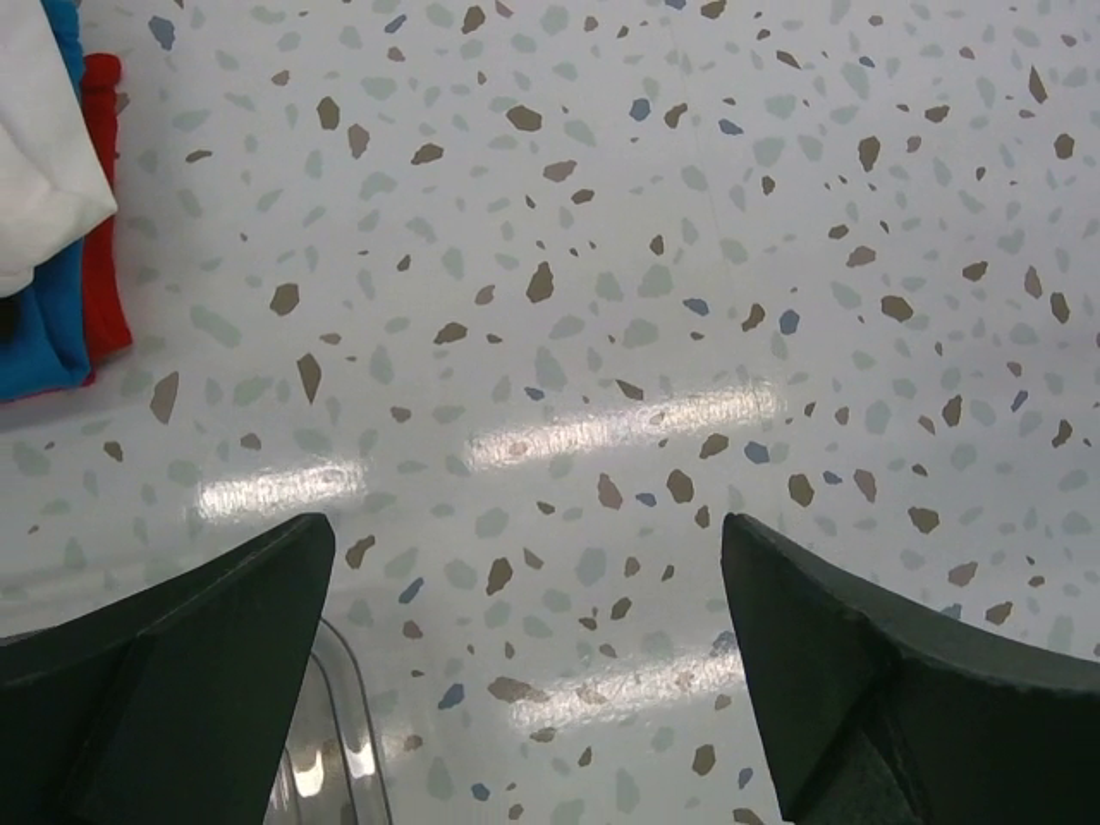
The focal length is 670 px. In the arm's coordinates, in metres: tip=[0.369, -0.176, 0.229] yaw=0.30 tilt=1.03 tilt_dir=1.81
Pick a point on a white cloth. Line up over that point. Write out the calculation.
White cloth: pixel (55, 193)
Going straight down, the gripper lands at: (500, 536)
Offset right in the picture ≈ -0.195 m
Offset up in the picture ≈ 0.144 m
Picture right, in the arm's axes = (cos(yaw), sin(yaw)) = (cos(0.30), sin(0.30)) = (0.955, 0.296)
Picture up, in the arm's axes = (-sin(yaw), cos(yaw)) = (-0.296, 0.955)
Move = offset right × picture right + offset up × picture up = -0.195 × (0.955, 0.296) + 0.144 × (-0.296, 0.955) = (-0.229, 0.080) m
Target = tip + move = (0.369, -0.176) + (-0.229, 0.080) = (0.140, -0.096) m
Length of the move = √((-0.229)² + 0.080²) = 0.243 m
Already lined up (within 0.02 m)? 0.243 ≥ 0.02, so no
